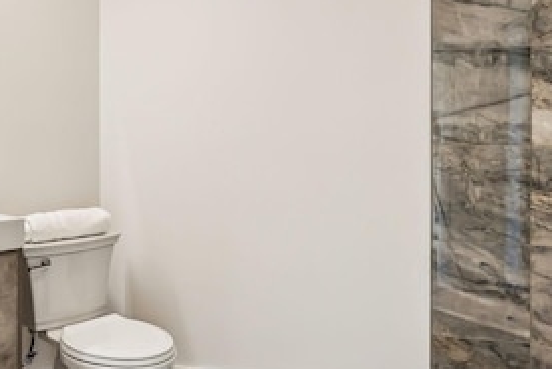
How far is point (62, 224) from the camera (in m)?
2.518
